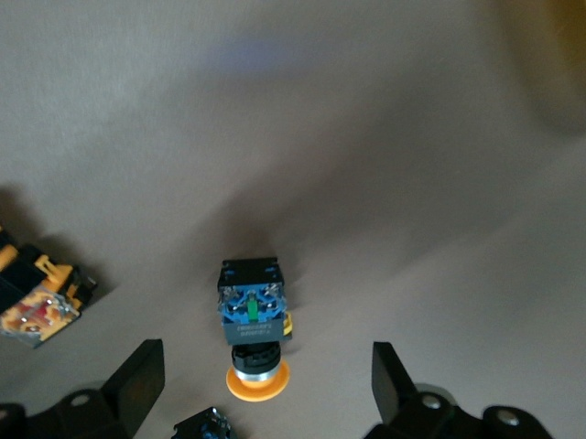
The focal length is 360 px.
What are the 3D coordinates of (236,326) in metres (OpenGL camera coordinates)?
(-0.030, -0.055, -0.184)

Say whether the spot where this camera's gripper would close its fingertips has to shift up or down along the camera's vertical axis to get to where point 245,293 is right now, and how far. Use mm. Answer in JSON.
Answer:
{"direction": "up", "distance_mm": 23}

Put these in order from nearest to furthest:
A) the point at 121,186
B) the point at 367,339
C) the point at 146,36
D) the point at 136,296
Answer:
1. the point at 146,36
2. the point at 121,186
3. the point at 136,296
4. the point at 367,339

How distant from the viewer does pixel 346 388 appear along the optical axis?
255 millimetres

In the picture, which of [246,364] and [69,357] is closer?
[246,364]

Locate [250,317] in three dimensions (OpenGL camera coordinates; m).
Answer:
(-0.023, -0.049, -0.180)

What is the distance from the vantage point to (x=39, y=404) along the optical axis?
22.7cm

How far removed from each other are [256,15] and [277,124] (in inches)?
1.97

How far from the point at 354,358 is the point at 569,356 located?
17.3 centimetres

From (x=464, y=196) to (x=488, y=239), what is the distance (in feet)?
0.120

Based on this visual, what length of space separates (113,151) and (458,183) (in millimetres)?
187

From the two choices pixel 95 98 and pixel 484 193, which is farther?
pixel 484 193

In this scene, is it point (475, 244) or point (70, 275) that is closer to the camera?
point (70, 275)

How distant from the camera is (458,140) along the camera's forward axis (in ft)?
0.639

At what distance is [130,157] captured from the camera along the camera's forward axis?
177 mm

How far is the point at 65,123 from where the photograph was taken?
167 mm

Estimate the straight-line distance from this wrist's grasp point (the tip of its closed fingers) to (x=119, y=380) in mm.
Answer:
68

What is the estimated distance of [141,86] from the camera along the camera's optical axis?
0.539 ft

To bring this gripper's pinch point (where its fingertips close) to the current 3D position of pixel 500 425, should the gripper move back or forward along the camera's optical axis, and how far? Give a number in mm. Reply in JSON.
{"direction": "back", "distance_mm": 71}

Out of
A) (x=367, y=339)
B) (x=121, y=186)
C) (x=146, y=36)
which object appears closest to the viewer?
(x=146, y=36)

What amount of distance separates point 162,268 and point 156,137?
7.4 centimetres

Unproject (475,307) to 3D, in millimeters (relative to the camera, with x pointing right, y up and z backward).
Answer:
(124, -60, -242)

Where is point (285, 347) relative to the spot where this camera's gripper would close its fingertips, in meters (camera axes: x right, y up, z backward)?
(0.004, -0.024, -0.070)

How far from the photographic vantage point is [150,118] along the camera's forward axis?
0.559ft

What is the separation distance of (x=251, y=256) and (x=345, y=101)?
0.099m

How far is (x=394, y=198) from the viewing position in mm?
203

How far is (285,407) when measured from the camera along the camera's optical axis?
25.5 centimetres
